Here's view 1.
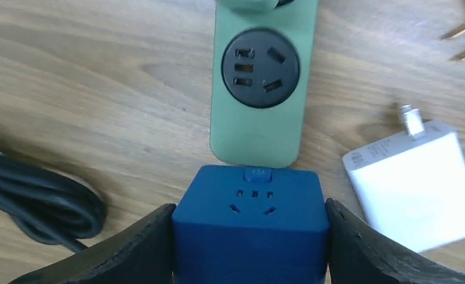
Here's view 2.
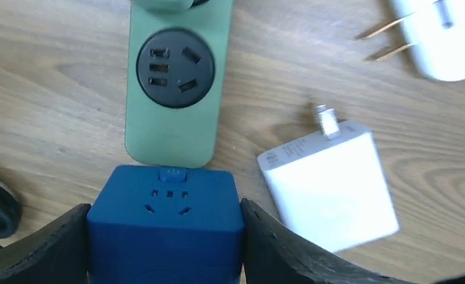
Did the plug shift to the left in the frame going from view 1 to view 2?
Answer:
yes
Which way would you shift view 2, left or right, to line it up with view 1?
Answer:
right
